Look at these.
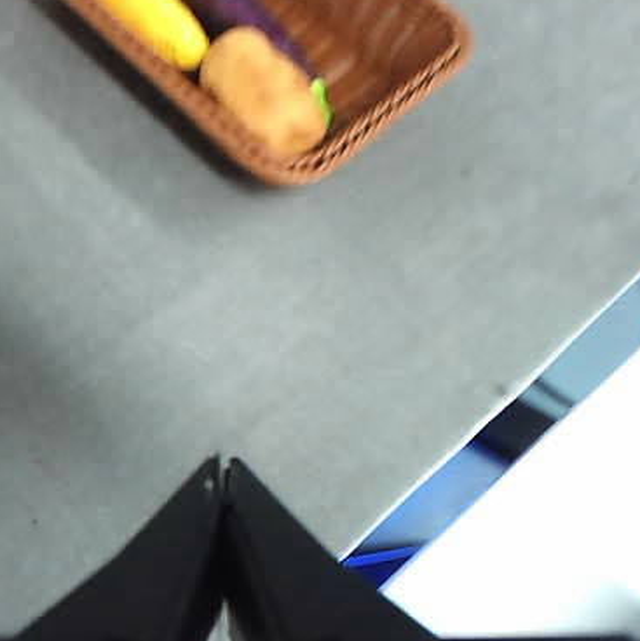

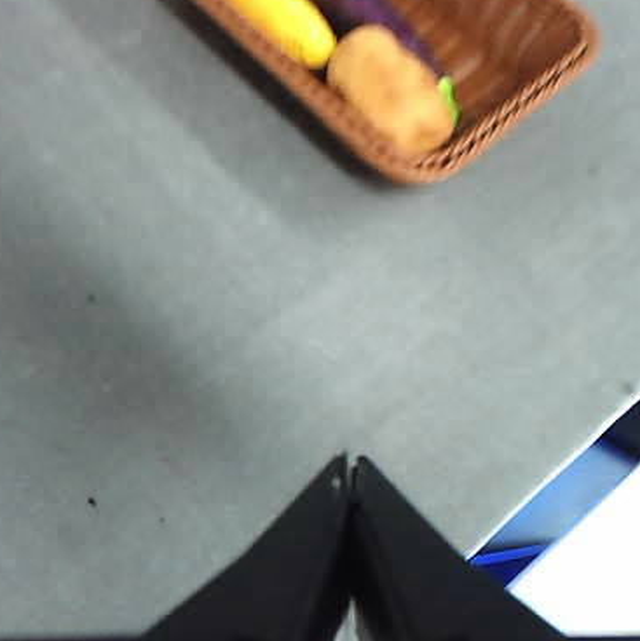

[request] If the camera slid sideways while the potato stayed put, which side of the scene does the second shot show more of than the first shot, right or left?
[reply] Left.
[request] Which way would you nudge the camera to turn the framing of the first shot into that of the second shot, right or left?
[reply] Left.
